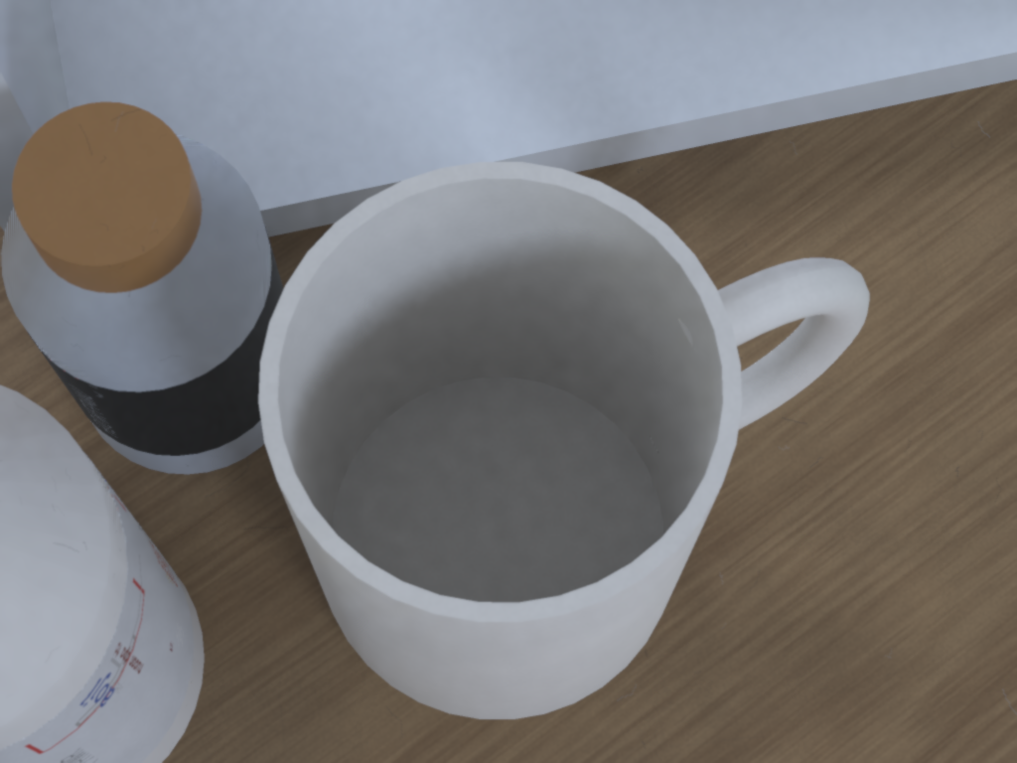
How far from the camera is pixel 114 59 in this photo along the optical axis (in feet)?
1.379

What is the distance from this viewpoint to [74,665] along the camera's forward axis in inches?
11.59

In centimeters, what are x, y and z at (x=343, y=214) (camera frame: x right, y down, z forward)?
(-3.7, -3.7, 42.2)

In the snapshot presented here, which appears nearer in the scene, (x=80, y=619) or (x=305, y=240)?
(x=80, y=619)

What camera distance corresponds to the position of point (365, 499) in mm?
402

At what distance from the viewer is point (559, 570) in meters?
0.398

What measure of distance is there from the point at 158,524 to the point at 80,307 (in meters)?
0.084

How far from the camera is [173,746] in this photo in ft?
1.275

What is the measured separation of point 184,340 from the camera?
33.9 centimetres

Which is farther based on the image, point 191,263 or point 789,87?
point 789,87

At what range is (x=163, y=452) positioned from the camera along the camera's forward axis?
39.1cm

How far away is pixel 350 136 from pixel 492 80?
3.4 cm

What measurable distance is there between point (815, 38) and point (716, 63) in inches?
0.91

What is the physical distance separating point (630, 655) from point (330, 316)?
10.1cm

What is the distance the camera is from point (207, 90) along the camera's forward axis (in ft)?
1.372

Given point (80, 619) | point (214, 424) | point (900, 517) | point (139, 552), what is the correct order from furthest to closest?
point (900, 517) → point (214, 424) → point (139, 552) → point (80, 619)

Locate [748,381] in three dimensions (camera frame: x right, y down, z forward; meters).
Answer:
(0.048, 0.000, 0.380)
